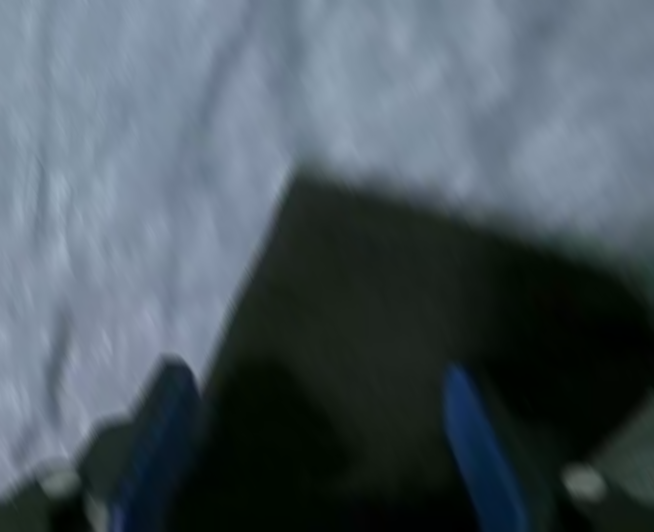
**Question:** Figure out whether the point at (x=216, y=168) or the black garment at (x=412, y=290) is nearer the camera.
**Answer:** The black garment at (x=412, y=290).

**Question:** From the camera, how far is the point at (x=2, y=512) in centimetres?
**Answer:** About 6.6 centimeters.

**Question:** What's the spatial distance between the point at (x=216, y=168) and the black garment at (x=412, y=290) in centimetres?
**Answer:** About 8.0 centimeters.

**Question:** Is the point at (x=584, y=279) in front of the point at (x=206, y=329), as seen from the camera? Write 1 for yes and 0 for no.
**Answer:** 1

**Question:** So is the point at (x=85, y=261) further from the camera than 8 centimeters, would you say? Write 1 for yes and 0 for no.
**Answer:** 1

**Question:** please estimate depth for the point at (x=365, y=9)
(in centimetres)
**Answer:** About 19.2 centimeters.

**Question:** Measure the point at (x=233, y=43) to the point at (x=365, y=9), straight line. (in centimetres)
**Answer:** About 5.3 centimeters.

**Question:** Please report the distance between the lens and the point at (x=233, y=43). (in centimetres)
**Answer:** About 20.2 centimeters.

